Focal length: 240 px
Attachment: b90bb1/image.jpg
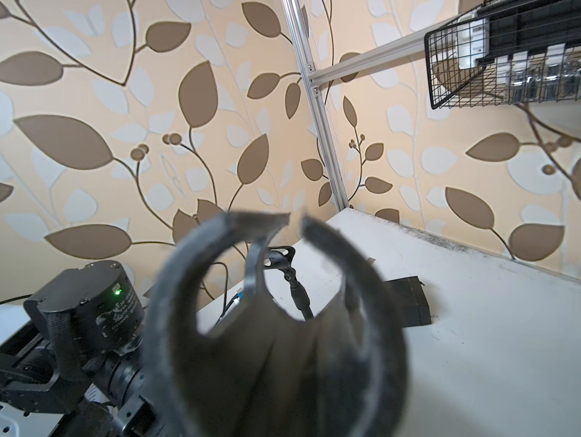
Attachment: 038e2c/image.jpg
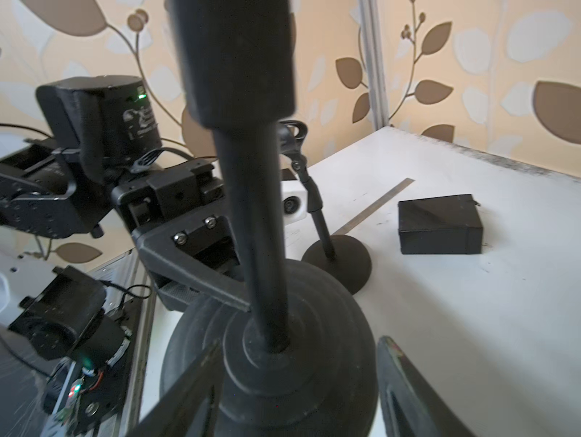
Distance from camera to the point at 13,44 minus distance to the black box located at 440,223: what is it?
4.7 inches

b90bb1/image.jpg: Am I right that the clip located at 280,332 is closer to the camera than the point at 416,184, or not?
yes

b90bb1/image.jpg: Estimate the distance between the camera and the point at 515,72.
9.9 inches

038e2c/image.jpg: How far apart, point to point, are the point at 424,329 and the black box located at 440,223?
5.2 inches

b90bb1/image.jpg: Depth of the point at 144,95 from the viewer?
22.6 inches

